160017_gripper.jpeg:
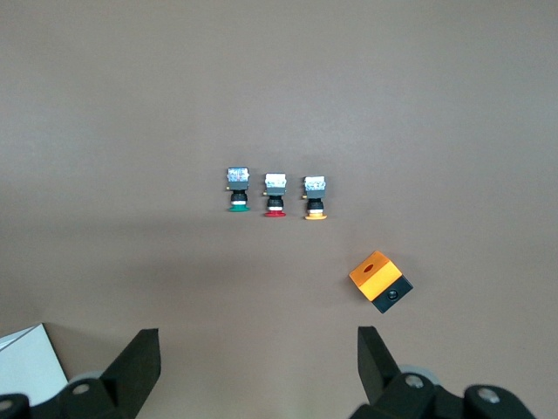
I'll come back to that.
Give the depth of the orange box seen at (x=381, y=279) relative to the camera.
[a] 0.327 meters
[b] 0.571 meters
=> b
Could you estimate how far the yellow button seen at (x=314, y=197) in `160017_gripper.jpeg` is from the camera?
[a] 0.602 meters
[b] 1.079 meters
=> a
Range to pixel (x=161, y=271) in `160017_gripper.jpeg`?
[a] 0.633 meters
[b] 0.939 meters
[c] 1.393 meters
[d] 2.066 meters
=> a
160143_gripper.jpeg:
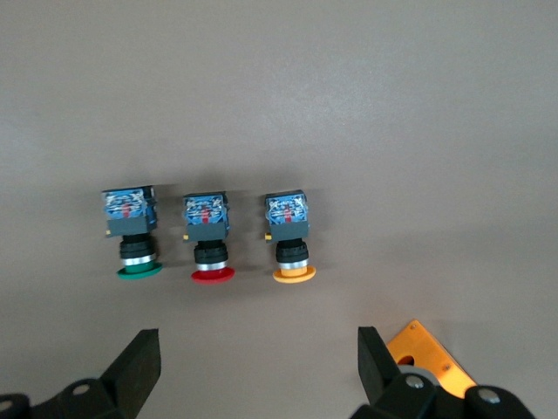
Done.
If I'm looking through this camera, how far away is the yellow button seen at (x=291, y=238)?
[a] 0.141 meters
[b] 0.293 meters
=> b
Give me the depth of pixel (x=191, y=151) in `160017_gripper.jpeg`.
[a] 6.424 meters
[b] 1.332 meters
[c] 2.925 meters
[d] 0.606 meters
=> d
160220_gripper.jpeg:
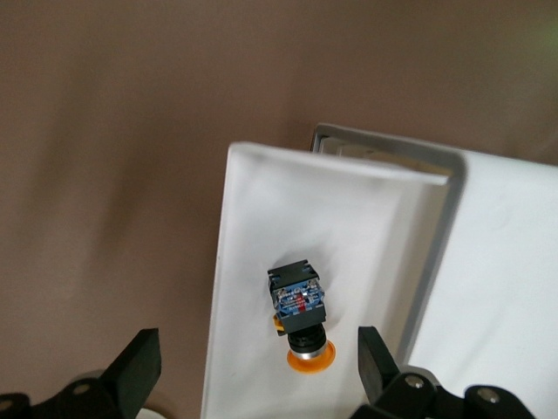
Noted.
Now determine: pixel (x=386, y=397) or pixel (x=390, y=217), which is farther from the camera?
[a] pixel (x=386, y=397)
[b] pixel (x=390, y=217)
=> b
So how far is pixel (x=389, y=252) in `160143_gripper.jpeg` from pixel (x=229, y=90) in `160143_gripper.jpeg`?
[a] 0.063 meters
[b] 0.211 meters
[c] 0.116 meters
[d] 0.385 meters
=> b
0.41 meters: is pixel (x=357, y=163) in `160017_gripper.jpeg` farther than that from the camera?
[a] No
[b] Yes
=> b
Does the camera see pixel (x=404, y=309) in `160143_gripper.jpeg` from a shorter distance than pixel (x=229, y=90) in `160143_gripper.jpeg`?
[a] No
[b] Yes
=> a
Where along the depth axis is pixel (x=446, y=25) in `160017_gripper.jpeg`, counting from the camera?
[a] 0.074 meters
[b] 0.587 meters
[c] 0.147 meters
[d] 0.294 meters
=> b
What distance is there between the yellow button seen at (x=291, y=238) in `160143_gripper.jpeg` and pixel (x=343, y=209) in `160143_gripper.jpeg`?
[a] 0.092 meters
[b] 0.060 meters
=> b
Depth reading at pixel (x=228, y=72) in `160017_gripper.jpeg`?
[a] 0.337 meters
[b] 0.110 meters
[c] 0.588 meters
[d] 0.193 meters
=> c
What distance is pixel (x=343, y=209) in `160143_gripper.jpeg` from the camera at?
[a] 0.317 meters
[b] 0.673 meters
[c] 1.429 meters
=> a
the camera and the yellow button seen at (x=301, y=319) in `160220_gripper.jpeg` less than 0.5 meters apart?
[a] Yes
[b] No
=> a
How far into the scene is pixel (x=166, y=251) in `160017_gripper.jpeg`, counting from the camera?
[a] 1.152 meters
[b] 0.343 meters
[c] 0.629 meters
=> c
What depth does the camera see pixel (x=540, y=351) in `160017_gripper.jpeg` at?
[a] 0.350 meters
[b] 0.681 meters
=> b
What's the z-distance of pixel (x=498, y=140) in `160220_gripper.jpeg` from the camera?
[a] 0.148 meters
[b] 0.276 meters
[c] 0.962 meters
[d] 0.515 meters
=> d
